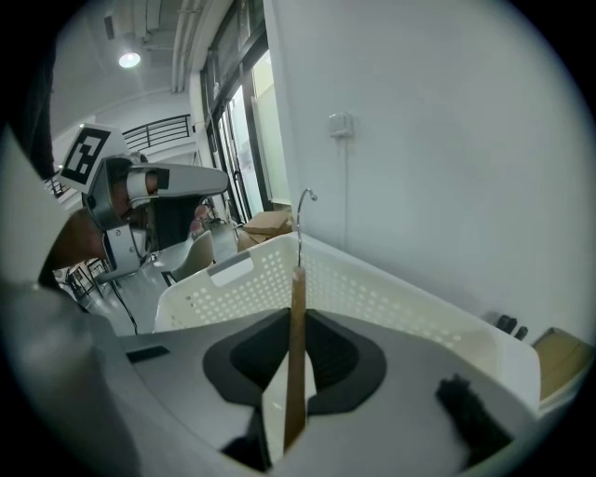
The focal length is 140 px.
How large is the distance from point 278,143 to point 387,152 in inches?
46.30

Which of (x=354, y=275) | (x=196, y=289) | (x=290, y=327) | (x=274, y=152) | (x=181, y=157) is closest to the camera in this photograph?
(x=290, y=327)

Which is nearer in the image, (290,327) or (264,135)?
(290,327)

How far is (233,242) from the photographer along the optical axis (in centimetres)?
252.4

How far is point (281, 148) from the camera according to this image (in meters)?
1.214

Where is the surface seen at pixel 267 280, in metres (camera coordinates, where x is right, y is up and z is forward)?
(-0.069, -0.086, 0.292)

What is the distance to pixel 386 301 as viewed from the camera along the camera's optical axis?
0.503 feet

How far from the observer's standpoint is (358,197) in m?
0.540

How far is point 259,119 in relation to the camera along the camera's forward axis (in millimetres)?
1272

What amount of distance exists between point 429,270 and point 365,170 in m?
0.448

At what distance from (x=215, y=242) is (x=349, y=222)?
2896 mm

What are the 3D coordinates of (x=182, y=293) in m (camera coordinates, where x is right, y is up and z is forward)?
(-0.198, -0.090, 0.189)

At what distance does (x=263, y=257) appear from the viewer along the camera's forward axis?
27.2cm

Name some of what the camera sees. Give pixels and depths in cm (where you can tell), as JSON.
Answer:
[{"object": "hanger", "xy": [296, 355]}, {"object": "container", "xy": [372, 290], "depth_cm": 16.6}, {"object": "thin metal hook", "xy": [298, 228]}]

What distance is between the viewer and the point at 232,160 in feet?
6.640

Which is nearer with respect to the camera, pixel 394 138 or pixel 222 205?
pixel 394 138

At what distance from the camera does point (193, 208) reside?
148 mm

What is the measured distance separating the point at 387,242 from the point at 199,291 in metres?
0.616
